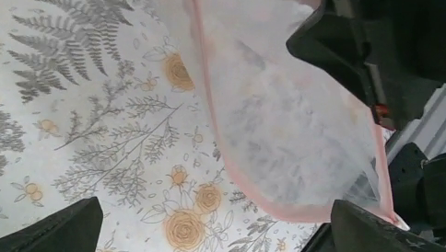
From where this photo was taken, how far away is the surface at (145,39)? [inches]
17.2 in
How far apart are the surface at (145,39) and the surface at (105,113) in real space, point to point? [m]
0.097 m
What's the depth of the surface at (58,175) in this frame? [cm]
35.6 cm
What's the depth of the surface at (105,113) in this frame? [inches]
15.4 in
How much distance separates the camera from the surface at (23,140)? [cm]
35.3 cm
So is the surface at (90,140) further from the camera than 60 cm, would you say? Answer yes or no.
No
